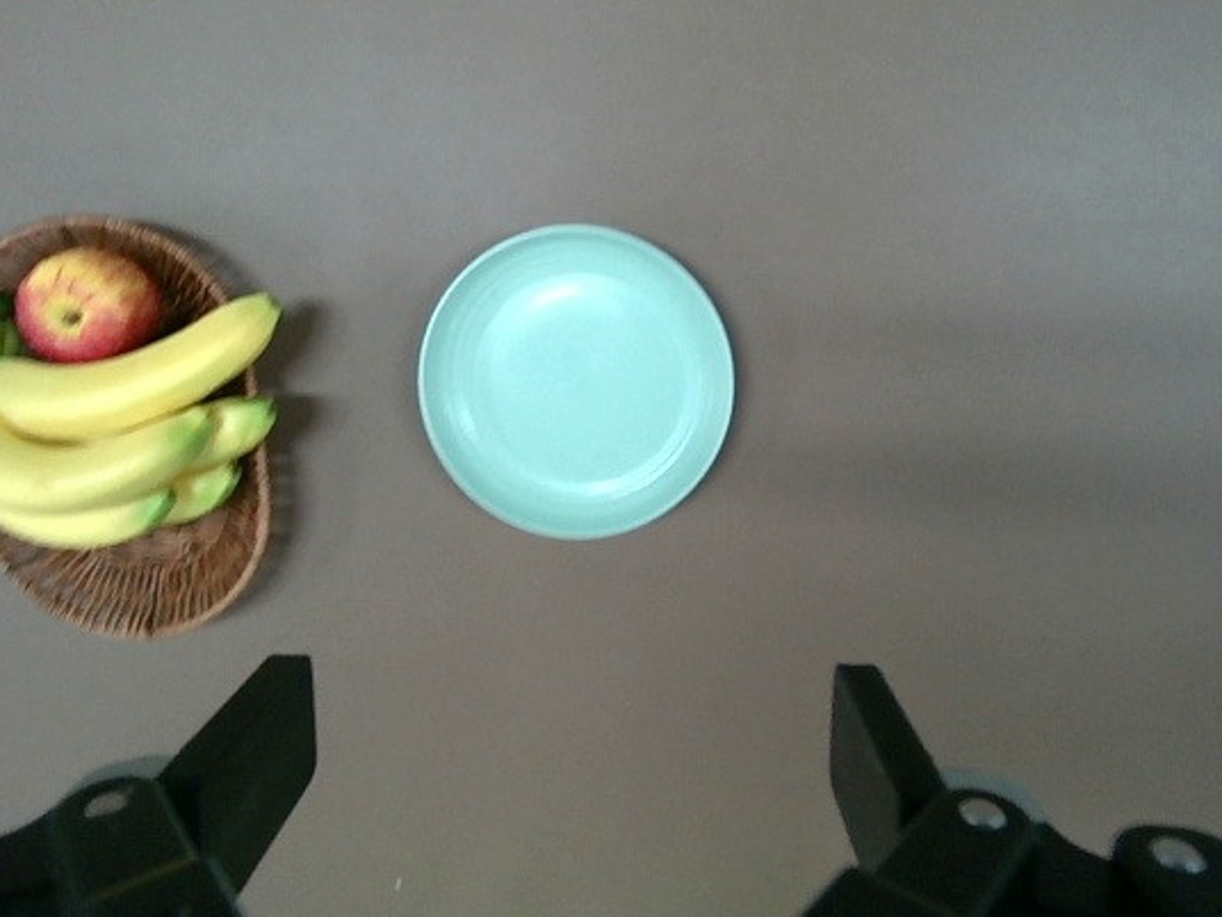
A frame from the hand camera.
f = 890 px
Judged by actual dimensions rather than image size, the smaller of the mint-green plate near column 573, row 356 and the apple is the apple.
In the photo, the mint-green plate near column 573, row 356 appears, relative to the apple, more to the right.
